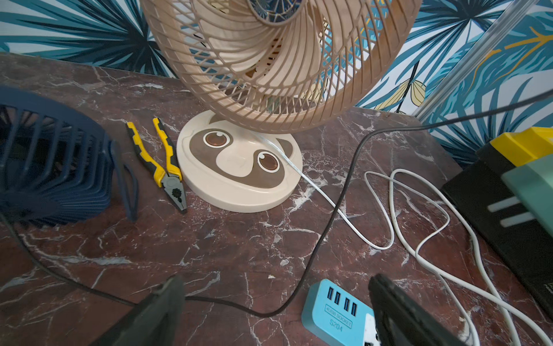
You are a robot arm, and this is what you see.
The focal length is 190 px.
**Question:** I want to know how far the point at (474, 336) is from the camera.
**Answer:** 28.1 centimetres

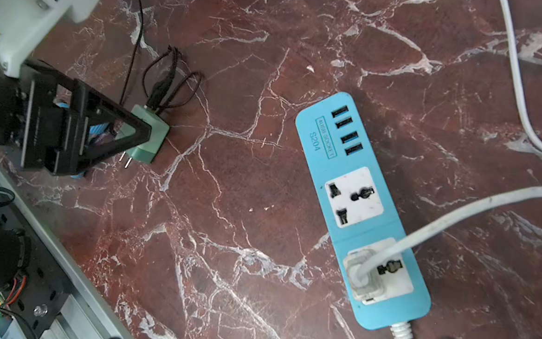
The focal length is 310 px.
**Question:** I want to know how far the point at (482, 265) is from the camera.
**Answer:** 20.9 centimetres

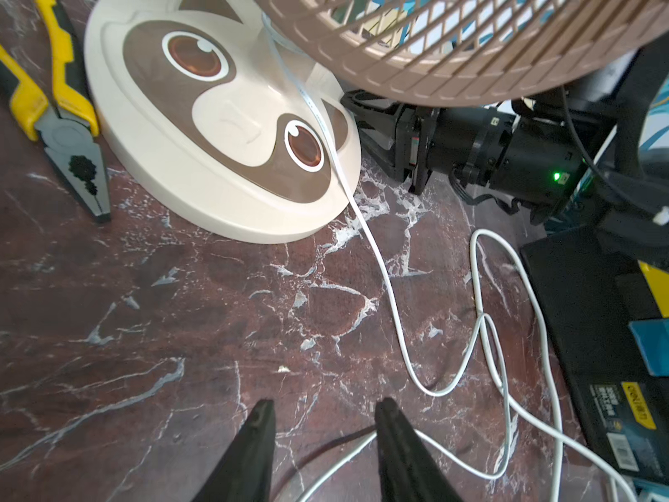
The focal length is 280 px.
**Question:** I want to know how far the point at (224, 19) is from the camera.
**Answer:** 22.0 centimetres

